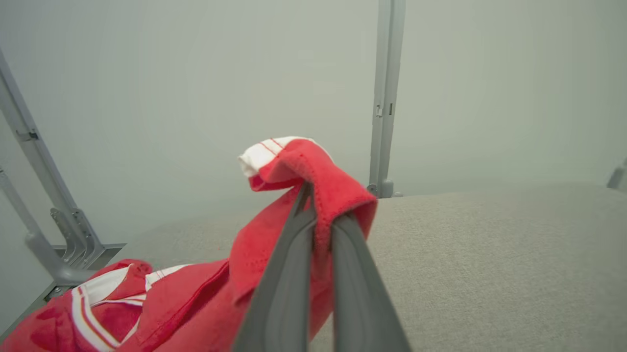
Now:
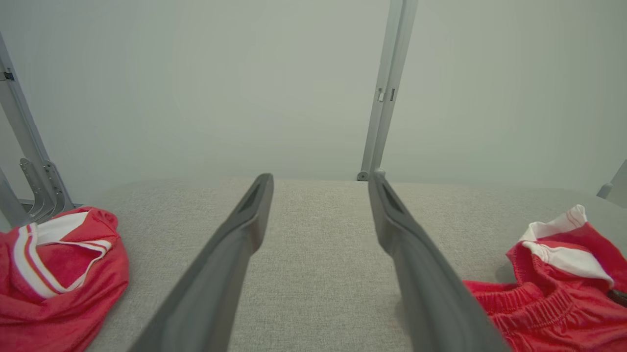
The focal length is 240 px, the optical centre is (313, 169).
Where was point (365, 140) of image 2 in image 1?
[369, 154]
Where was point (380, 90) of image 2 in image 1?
[378, 106]
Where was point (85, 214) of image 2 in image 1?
[125, 270]
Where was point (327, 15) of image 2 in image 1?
[319, 45]
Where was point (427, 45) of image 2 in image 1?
[418, 58]
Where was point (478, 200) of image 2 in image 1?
[484, 208]
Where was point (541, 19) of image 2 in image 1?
[527, 18]
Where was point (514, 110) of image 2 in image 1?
[513, 107]
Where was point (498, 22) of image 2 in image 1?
[485, 27]
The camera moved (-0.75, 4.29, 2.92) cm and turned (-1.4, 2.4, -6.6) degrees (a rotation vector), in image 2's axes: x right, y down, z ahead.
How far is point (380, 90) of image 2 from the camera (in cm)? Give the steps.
Match in image 1: (378, 106)
Lens distortion: small
Corrected for the turn = (378, 106) rotated by (1.4, -2.4, 6.6) degrees = (375, 108)
Shift in y = 108 − 90 = 18 px
Pixels from centre = 108 − 169 = -61 px
Depth = (focal length × move down − pixels from centre × move ahead) ÷ shift = (240 × 4.29 − (-61) × 2.92) ÷ 18 = (1029.6 − (-178.12)) ÷ 18 = 1207.72 ÷ 18 = 67.1 cm
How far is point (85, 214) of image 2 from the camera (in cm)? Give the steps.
Match in image 1: (125, 270)
Lens distortion: too large to triangulate
Depth by eye ≈ 26.3 cm
